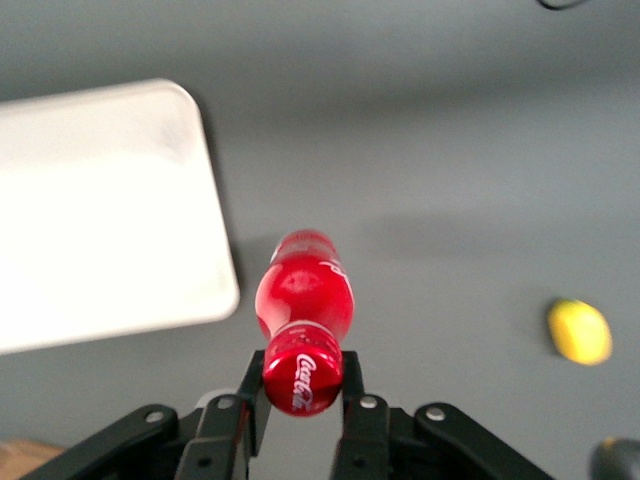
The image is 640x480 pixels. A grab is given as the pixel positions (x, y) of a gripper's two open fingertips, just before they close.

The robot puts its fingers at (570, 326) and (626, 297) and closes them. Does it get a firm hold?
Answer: No

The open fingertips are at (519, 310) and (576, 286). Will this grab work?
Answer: No

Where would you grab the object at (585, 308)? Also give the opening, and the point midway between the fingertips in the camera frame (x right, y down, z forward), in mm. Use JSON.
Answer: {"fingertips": [[551, 357], [590, 295]], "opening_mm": 89, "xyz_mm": [301, 106, 467]}

